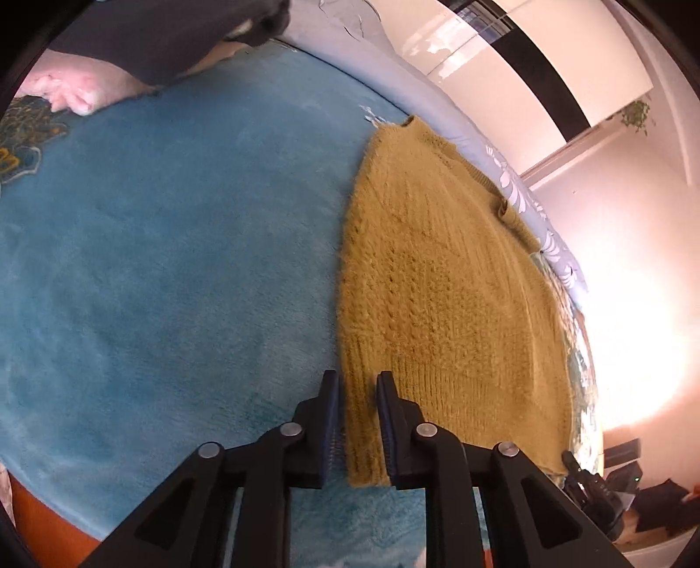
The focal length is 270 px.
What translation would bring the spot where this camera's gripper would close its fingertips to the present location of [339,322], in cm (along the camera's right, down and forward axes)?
(-0.8, -2.6, 2.1)

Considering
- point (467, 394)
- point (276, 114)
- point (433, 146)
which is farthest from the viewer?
point (433, 146)

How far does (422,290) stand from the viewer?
0.610ft

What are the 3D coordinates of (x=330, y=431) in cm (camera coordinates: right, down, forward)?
(-0.8, 4.1, 8.1)

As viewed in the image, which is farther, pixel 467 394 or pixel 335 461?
pixel 467 394

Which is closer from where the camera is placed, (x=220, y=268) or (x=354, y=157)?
(x=220, y=268)

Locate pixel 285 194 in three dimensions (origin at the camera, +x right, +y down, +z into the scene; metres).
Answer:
(-0.047, -0.078, 0.169)

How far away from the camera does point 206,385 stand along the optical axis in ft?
0.326

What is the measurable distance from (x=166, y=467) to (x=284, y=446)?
61 mm

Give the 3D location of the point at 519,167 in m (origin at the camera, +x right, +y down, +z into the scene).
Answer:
(1.272, -1.077, 1.575)

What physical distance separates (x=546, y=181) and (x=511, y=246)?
3.557 metres

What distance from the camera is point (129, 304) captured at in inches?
3.49

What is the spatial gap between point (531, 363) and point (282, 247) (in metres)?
0.282

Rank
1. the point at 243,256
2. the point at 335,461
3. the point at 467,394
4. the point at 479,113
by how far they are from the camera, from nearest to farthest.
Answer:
the point at 335,461, the point at 243,256, the point at 467,394, the point at 479,113

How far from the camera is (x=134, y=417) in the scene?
75mm

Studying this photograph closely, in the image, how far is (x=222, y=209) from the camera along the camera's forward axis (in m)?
0.135

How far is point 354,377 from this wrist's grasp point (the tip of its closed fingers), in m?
0.002

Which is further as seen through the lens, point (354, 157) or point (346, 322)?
point (354, 157)

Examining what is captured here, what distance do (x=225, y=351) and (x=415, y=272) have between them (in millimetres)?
136

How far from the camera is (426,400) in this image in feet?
0.498

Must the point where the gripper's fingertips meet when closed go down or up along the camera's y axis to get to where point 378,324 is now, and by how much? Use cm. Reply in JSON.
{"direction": "up", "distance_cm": 2.5}

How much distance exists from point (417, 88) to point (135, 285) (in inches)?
27.03

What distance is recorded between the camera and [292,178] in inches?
7.07

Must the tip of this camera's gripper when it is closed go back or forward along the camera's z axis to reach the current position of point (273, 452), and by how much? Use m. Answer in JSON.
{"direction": "back", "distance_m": 0.065}

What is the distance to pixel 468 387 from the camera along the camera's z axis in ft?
0.587

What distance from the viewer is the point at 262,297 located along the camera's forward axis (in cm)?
13.1

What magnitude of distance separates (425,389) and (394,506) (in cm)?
7.5
